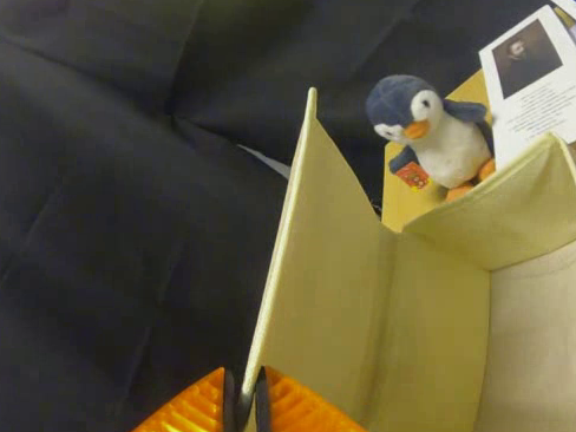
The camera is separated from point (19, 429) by 0.56m.
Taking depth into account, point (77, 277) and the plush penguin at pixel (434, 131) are 0.78m apart.
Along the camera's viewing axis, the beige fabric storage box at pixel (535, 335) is 0.33m out.
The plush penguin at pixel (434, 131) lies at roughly 0.49m from the camera.
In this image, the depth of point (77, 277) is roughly 0.77m.
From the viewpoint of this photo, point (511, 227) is 0.34m away.
